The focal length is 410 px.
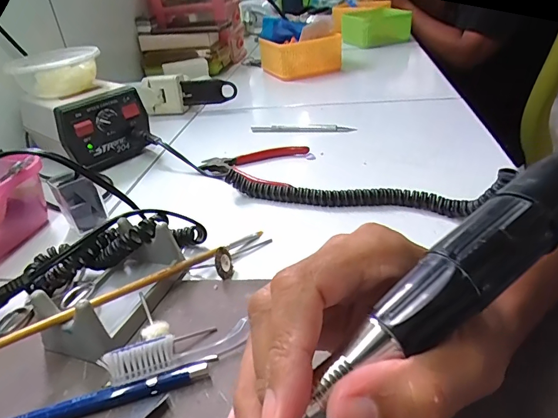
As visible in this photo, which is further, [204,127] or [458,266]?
[204,127]

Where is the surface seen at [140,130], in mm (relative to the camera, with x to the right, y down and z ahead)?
(-172, -98, 509)

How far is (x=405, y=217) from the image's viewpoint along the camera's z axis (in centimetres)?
35.3

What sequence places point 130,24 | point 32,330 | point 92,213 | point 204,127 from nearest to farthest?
point 32,330
point 92,213
point 204,127
point 130,24

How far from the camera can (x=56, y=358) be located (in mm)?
255

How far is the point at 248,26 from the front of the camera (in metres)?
1.174

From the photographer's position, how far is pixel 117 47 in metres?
0.841

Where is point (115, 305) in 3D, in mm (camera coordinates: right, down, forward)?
(-111, 65, 278)

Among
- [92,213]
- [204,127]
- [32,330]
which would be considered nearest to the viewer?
[32,330]

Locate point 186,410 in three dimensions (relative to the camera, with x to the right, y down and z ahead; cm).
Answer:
(-4.9, 10.7, 21.7)

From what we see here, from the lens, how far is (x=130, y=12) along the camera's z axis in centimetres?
82.6

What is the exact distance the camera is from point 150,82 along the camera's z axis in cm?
63.0

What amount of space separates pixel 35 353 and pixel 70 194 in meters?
0.146

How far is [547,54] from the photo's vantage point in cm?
110.9

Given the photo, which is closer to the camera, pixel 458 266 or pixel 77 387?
pixel 458 266

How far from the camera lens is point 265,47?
789 millimetres

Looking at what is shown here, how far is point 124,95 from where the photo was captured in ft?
1.603

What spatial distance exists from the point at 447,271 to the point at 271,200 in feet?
0.873

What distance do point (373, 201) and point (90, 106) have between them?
0.331 metres

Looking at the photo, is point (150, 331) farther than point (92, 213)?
No

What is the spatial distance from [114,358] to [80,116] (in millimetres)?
328

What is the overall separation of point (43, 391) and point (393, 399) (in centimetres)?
21.2

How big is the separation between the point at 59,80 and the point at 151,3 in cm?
49.5
